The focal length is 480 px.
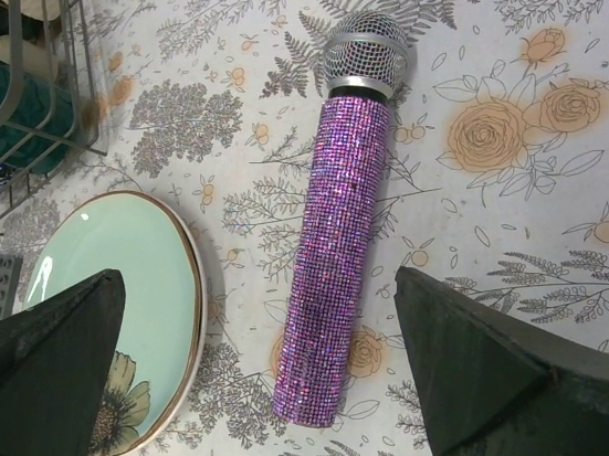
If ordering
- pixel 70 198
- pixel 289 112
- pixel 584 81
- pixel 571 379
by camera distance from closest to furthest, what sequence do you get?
pixel 571 379, pixel 584 81, pixel 289 112, pixel 70 198

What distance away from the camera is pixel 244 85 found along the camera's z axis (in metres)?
0.367

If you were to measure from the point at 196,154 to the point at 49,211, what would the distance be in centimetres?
19.5

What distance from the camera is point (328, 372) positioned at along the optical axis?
25.9 cm

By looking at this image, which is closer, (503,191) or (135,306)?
(503,191)

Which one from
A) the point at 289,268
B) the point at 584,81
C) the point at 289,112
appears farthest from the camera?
the point at 289,112

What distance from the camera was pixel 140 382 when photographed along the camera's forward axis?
13.13 inches

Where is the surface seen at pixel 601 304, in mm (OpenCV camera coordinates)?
(137, 35, 233)

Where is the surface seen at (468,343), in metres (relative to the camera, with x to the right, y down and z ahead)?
(0.033, 0.024, 0.102)

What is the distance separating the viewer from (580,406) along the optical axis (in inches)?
2.64

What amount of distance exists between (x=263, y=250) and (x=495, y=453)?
247mm

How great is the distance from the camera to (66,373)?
10.3 centimetres

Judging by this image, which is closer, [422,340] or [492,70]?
[422,340]

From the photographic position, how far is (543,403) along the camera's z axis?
0.075 m

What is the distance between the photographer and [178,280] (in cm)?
34.7

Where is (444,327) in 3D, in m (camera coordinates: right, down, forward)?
(0.032, 0.023, 0.113)

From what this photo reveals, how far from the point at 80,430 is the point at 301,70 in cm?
28.9

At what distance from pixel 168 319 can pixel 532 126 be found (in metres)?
0.261

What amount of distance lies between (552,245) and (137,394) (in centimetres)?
27.8

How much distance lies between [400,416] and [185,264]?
0.174m

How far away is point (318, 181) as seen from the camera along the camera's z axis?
27.2cm

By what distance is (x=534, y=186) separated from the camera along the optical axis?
0.842 feet

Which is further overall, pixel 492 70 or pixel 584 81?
pixel 492 70
